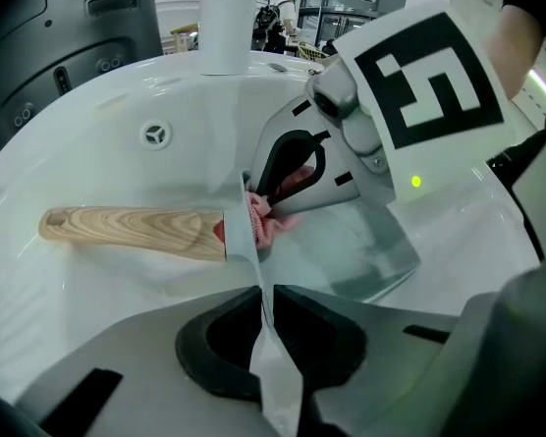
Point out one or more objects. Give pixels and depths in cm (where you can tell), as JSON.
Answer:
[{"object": "wooden handle", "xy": [130, 230], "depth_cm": 7.3}, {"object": "grey pan", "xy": [370, 248]}, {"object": "white sink", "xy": [81, 306]}]

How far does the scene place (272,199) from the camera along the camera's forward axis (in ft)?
0.471

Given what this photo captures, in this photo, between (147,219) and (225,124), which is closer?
(147,219)

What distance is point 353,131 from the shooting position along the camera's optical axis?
7.2cm

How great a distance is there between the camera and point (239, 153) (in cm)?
15.9

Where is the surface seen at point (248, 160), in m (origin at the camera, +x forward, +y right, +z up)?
(0.174, -0.030, 0.072)

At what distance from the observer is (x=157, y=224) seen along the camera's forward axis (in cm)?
8.3

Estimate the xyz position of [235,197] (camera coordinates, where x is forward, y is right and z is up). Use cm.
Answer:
(18.5, -4.8, 2.6)

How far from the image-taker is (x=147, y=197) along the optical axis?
4.60 inches

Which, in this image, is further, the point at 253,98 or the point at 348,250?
the point at 348,250

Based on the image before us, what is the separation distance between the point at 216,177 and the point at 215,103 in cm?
7.8

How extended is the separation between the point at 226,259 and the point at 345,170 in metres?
0.107

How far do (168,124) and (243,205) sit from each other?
0.097m

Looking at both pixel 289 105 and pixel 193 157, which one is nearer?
pixel 289 105

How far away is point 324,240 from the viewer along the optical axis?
0.172 meters

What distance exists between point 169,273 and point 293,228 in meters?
0.141

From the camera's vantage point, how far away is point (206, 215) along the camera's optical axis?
10.7 cm

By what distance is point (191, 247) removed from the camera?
0.090 meters
